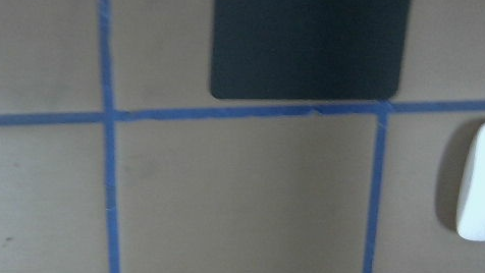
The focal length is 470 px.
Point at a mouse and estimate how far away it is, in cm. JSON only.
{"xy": [478, 194], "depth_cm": 42.3}
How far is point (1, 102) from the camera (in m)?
0.397
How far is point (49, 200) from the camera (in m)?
0.420
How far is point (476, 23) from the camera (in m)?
0.393
